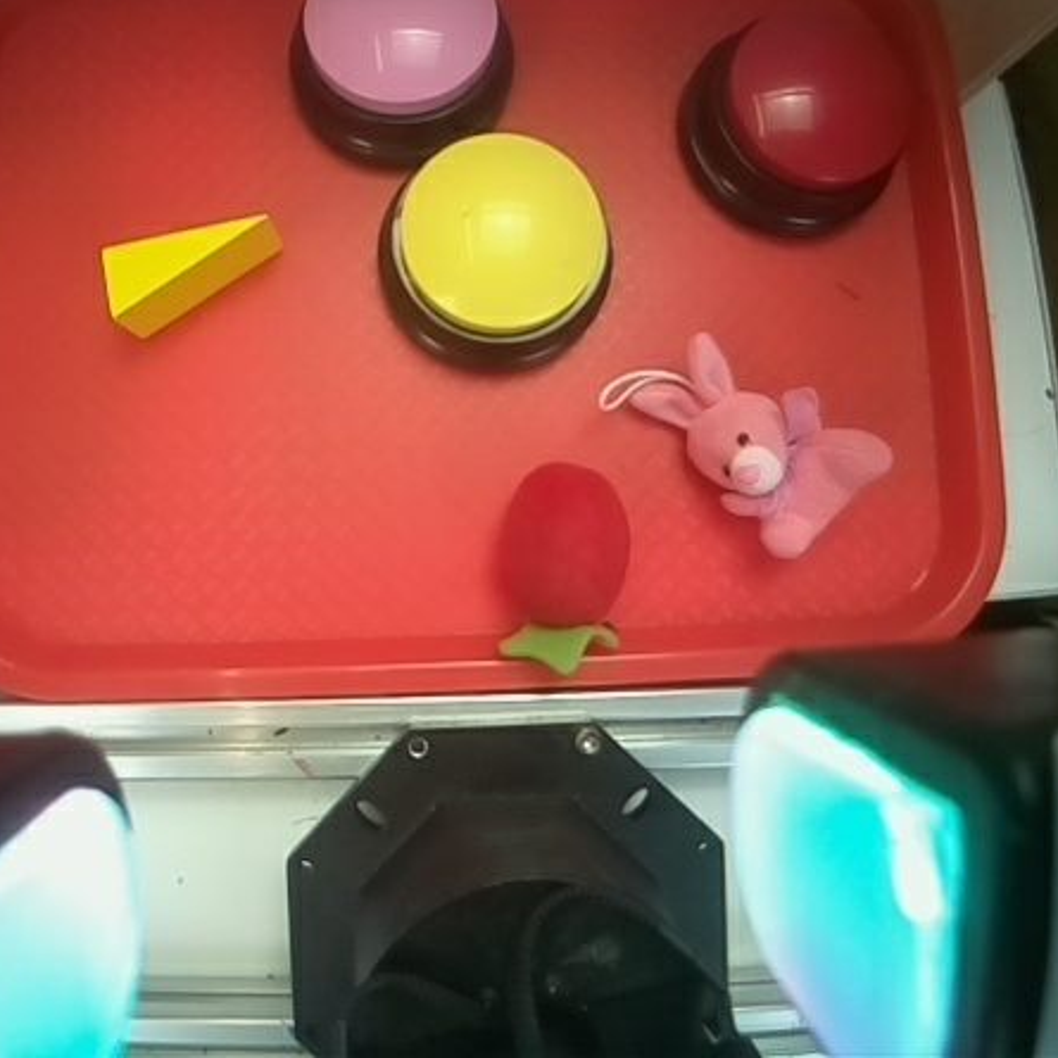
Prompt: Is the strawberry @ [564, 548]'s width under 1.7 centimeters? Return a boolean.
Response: False

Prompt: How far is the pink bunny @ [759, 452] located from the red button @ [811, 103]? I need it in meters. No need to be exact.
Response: 0.13

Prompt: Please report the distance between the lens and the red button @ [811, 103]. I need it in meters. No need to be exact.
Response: 0.27

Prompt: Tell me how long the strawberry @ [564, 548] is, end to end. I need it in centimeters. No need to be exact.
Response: 7

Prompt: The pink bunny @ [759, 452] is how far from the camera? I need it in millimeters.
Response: 262

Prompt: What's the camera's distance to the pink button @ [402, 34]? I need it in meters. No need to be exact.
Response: 0.27

